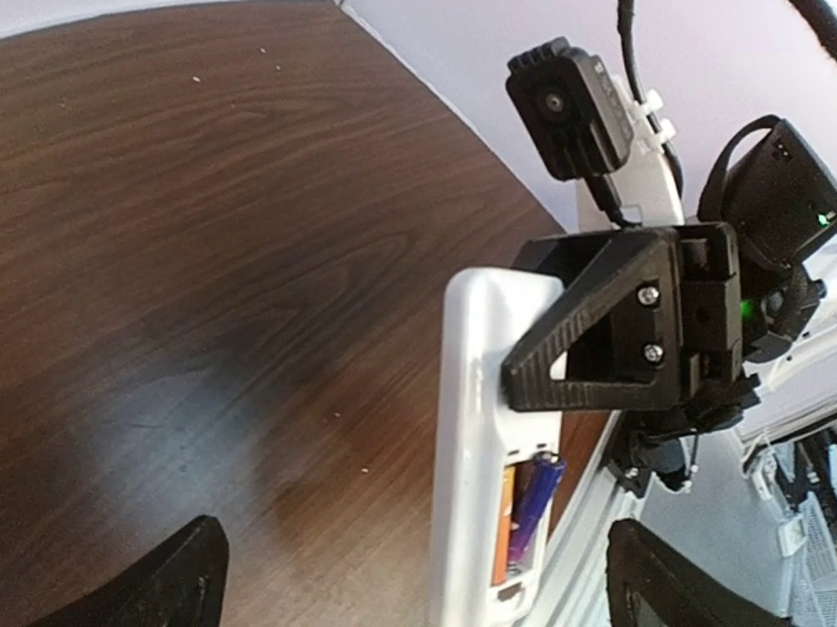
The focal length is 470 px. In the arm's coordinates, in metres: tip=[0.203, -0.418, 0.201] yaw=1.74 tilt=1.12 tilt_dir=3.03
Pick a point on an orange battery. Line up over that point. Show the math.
Orange battery: pixel (504, 522)
Spot straight below the gripper: (251, 569)
Offset right in the picture ~ 0.046 m
Offset up in the picture ~ 0.012 m
Picture right, in the arm's axes = (cos(yaw), sin(yaw)) = (cos(1.74), sin(1.74)) = (-0.168, 0.986)
Picture up, in the arm's axes = (-sin(yaw), cos(yaw)) = (-0.986, -0.168)
Move = offset right * picture right + offset up * picture up = 0.046 * (-0.168, 0.986) + 0.012 * (-0.986, -0.168) = (-0.020, 0.043) m
Target = tip + move = (0.203, -0.418) + (-0.020, 0.043) = (0.183, -0.375) m
Distance to move = sqrt((-0.020)**2 + 0.043**2) = 0.047 m
Lined up to begin with (within 0.02 m)? 0.047 >= 0.02, so no
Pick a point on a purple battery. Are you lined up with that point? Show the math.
Purple battery: pixel (544, 481)
Spot straight below the gripper: (251, 569)
Offset right in the picture ~ 0.055 m
Offset up in the picture ~ 0.025 m
Picture right, in the arm's axes = (cos(yaw), sin(yaw)) = (cos(1.74), sin(1.74)) = (-0.168, 0.986)
Picture up, in the arm's axes = (-sin(yaw), cos(yaw)) = (-0.986, -0.168)
Move = offset right * picture right + offset up * picture up = 0.055 * (-0.168, 0.986) + 0.025 * (-0.986, -0.168) = (-0.034, 0.050) m
Target = tip + move = (0.203, -0.418) + (-0.034, 0.050) = (0.169, -0.368) m
Distance to move = sqrt((-0.034)**2 + 0.050**2) = 0.060 m
Lined up (within 0.02 m)? 0.060 >= 0.02, so no
